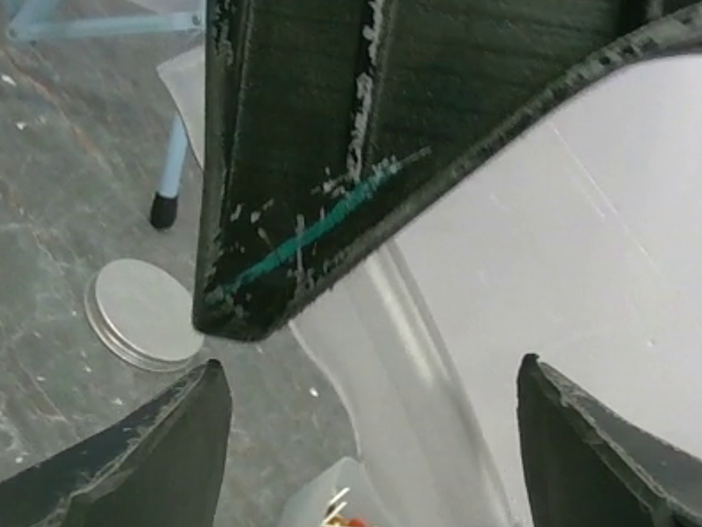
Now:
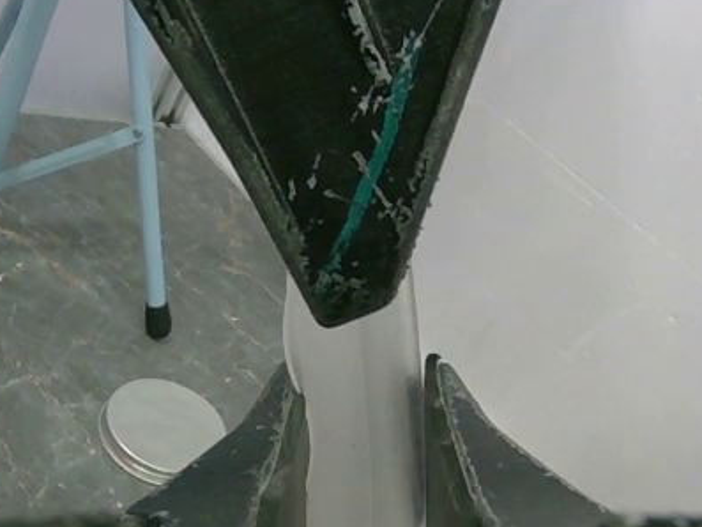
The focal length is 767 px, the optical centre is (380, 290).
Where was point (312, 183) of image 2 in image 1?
moved
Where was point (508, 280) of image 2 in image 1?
[504, 269]
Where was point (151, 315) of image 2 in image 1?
[158, 204]
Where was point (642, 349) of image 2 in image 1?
[615, 366]
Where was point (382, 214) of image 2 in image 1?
moved
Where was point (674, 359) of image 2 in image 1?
[642, 383]
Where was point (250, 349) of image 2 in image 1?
hidden
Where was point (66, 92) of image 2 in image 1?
out of view
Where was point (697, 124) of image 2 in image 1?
out of view
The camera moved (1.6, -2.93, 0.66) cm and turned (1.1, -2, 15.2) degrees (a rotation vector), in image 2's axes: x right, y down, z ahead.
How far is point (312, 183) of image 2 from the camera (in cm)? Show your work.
In image 1: it moved, so can't triangulate
Depth: about 11.0 cm
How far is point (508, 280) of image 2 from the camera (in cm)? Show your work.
In image 1: (504, 269)
Lens distortion: small
Corrected for the turn = (504, 269) rotated by (-1.1, 2, -15.2) degrees = (523, 248)
Parallax in y = 248 - 280 = -32 px
Pixels from centre = 248 - 290 = -42 px
Depth = (focal length * move down - pixels from centre * move ahead) / parallax = (767 * (-2.93) - (-42) * 0.66) / (-32) = (-2247.31 - (-27.72)) / (-32) = -2219.59 / (-32) = 69.4 cm
